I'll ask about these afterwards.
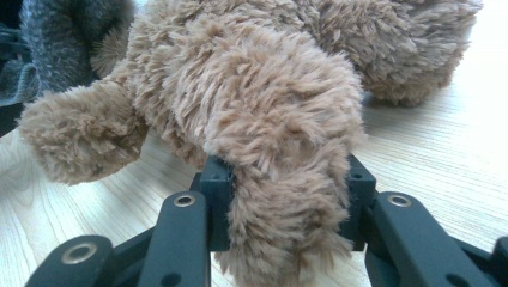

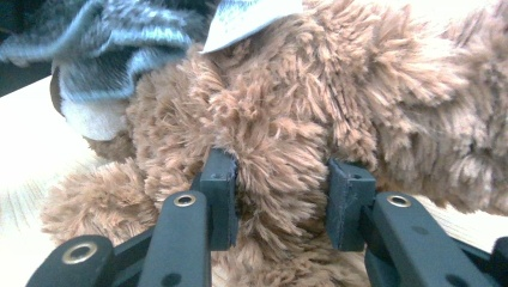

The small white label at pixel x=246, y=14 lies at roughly 8.5 centimetres from the camera.
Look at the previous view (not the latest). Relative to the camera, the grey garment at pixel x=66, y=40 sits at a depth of 21.3 centimetres.
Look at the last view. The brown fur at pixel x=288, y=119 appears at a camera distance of 8.4 centimetres.
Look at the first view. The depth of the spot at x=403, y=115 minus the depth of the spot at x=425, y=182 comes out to 4.0 centimetres.
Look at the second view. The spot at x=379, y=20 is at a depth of 7.9 centimetres.
